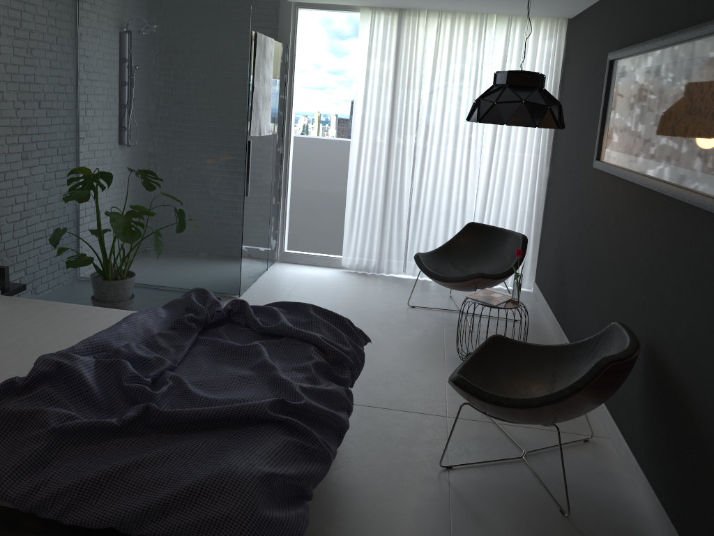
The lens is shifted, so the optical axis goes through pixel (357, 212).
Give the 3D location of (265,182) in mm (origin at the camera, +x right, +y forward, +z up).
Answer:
(-812, 5453, 270)

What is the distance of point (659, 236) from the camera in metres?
2.85

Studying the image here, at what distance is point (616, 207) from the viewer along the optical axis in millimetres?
3549

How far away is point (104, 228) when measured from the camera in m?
5.05

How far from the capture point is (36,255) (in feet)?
15.0

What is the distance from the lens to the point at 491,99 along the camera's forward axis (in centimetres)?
367

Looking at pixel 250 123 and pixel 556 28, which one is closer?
pixel 250 123

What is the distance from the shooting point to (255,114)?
491 cm

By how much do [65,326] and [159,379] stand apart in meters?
0.92

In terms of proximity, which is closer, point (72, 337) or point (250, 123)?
point (72, 337)

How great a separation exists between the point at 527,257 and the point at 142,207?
3434 millimetres

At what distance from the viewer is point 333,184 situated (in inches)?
237

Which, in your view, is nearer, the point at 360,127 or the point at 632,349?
the point at 632,349

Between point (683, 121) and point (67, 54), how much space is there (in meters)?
4.25

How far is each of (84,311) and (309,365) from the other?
4.80ft

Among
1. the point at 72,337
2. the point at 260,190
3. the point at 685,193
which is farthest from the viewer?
the point at 260,190

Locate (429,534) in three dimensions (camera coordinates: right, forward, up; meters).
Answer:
(0.29, 2.41, -1.26)

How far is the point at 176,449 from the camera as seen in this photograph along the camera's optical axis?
1.95 meters

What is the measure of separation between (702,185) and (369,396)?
2030 mm

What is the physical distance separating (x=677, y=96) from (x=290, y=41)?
381 centimetres

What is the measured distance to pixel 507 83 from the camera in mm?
3668

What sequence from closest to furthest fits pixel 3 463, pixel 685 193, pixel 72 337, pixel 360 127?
pixel 3 463 → pixel 685 193 → pixel 72 337 → pixel 360 127

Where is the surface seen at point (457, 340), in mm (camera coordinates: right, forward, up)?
(682, 4166, -865)
